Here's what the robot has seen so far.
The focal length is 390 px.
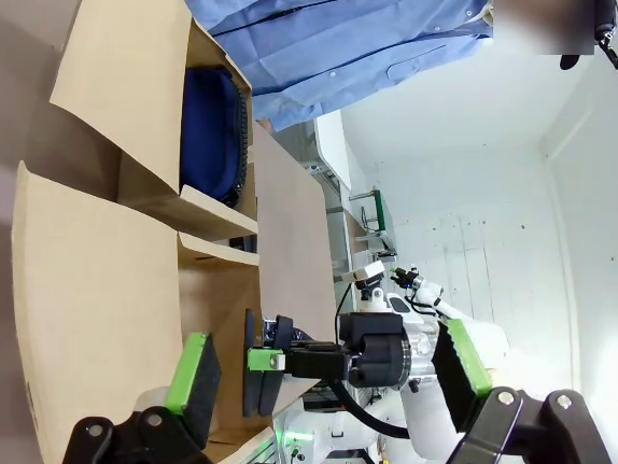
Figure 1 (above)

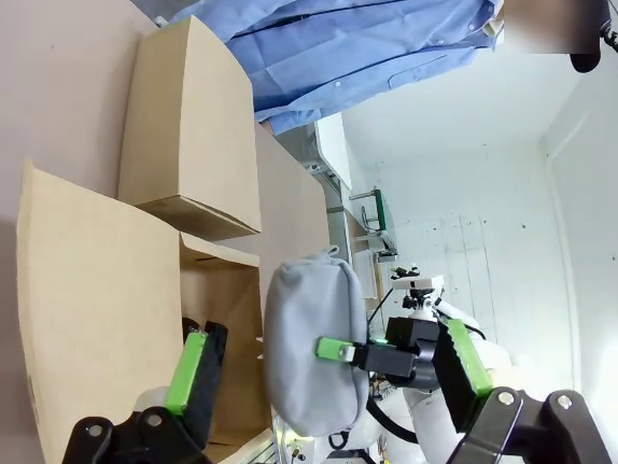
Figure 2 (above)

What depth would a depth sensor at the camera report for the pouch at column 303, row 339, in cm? About 41.3 centimeters
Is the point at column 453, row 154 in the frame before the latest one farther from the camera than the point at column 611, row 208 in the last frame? Yep
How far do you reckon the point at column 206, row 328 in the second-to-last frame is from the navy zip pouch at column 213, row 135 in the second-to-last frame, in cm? About 26.2 centimeters
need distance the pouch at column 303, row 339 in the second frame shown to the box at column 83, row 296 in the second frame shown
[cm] About 25.8 centimeters
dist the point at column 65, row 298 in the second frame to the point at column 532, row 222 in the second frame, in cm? About 376.0 centimeters
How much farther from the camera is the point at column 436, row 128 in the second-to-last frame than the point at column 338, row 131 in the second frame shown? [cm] 136.6 centimeters
